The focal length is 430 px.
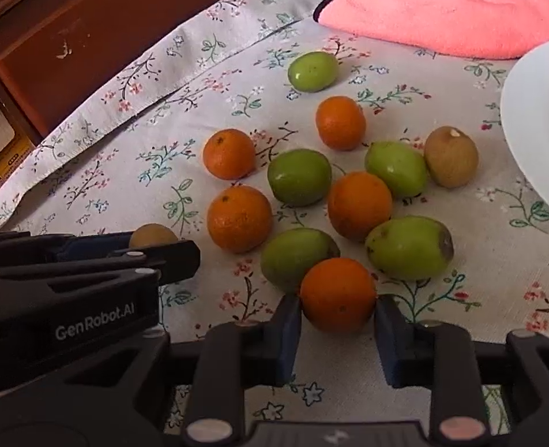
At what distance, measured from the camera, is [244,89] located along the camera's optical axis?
33.0cm

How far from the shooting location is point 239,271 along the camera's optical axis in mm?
222

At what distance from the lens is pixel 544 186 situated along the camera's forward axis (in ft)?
0.559

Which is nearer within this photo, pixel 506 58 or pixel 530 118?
pixel 530 118

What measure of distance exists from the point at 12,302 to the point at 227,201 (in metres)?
0.128

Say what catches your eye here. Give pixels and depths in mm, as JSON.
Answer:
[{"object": "green fruit", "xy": [296, 253], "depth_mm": 187}, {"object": "orange", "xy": [338, 293], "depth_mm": 140}]

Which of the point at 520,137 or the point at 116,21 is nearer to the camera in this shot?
the point at 520,137

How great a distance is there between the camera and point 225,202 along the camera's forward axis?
0.709 ft

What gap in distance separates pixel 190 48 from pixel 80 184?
6.39 inches

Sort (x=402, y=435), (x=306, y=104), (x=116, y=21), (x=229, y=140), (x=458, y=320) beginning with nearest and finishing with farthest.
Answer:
1. (x=402, y=435)
2. (x=458, y=320)
3. (x=229, y=140)
4. (x=306, y=104)
5. (x=116, y=21)

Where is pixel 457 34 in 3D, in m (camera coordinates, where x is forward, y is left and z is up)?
(0.270, -0.130, 0.137)

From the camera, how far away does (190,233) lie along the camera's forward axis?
0.827 ft

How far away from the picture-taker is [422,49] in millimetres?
298

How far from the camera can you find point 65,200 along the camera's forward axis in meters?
0.332

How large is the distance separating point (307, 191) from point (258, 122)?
0.094 m

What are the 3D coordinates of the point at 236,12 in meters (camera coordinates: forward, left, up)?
(0.388, 0.043, 0.205)

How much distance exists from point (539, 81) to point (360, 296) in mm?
188

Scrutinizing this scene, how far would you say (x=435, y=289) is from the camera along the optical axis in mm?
176
